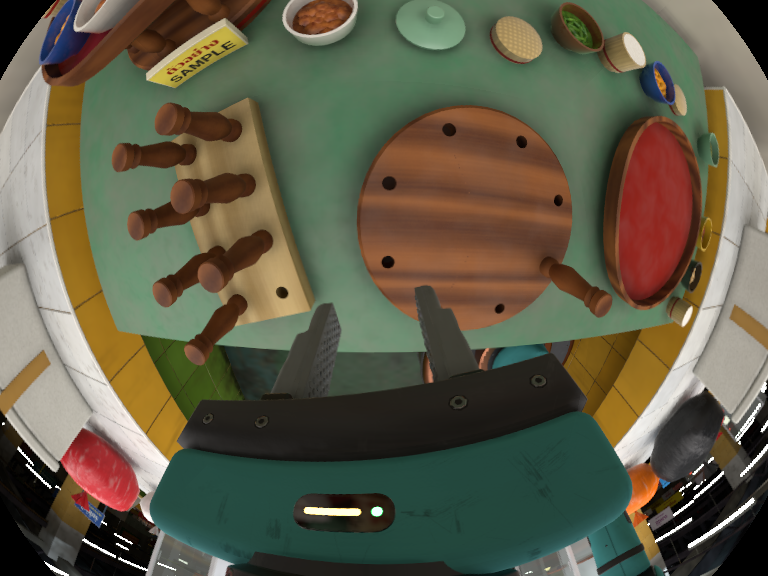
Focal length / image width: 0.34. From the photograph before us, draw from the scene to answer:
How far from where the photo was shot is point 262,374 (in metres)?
1.347

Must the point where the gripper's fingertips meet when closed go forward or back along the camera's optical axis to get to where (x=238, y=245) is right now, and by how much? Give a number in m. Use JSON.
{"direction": "forward", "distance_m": 0.058}

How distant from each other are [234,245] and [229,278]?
0.127 ft

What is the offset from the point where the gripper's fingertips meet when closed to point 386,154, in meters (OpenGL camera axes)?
(0.007, 0.144, -0.084)

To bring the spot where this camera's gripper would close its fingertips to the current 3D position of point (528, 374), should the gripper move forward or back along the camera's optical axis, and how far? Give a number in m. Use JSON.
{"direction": "back", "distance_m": 0.096}

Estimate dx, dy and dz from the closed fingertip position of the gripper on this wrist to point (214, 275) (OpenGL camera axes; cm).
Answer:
(-12.3, 2.2, -1.7)

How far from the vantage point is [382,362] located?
51.78 inches

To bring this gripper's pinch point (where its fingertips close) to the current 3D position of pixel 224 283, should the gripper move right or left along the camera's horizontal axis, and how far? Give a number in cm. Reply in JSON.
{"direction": "left", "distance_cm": 11.6}

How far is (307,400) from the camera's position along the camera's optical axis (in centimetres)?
6.4

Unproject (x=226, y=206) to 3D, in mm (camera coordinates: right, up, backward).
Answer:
(-178, 92, -251)

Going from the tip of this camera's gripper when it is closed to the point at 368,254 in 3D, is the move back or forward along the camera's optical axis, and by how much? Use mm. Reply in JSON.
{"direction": "forward", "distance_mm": 127}

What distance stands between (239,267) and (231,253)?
1.4cm

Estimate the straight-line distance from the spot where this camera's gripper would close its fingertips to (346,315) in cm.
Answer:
19.8

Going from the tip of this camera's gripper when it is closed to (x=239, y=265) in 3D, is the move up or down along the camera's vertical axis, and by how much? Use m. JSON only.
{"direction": "up", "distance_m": 0.032}

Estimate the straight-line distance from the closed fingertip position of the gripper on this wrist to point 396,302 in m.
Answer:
0.153

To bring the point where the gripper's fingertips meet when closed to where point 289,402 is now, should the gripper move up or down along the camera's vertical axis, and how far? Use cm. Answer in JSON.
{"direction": "down", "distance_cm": 1.9}

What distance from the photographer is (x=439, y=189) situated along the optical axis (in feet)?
0.827

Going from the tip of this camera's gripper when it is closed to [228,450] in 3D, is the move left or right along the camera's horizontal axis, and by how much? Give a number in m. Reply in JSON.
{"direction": "left", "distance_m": 0.035}

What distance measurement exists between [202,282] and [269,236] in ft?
0.349

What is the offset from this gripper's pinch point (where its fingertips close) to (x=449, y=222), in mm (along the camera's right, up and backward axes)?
(74, 82, -114)
